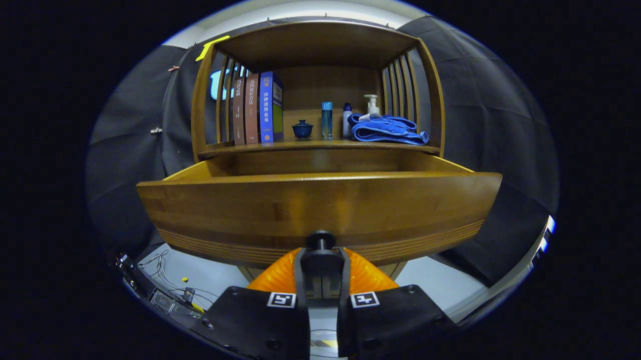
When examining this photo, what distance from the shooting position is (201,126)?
0.265m

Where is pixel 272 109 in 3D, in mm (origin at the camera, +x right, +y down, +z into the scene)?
(-157, -265, 424)

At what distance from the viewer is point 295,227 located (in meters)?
0.141

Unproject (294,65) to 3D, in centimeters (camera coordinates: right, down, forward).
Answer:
(-12.3, -56.6, 47.7)

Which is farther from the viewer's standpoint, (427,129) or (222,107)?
(427,129)

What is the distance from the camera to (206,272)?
0.363 m

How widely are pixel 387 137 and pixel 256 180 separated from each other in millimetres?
311

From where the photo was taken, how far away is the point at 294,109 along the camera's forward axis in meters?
0.563

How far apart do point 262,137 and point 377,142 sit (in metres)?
0.329

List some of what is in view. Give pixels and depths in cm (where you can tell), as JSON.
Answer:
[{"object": "small blue lidded cup", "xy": [302, 129], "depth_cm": 48.9}, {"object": "countertop", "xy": [320, 145], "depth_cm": 28.4}, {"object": "drawer", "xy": [320, 209], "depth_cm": 13.5}, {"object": "folded blue towel", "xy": [386, 129], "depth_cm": 32.2}, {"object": "cabinet", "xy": [320, 45]}, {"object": "tall blue bottle", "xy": [326, 119], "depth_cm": 49.9}]

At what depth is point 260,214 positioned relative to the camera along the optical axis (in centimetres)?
13.4

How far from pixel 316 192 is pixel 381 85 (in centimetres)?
66.6

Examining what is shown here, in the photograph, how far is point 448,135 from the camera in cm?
67.7

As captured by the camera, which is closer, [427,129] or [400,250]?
[400,250]

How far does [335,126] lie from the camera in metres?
0.596

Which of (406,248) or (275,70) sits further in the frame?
(275,70)

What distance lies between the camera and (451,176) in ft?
0.423

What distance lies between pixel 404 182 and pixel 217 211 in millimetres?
175
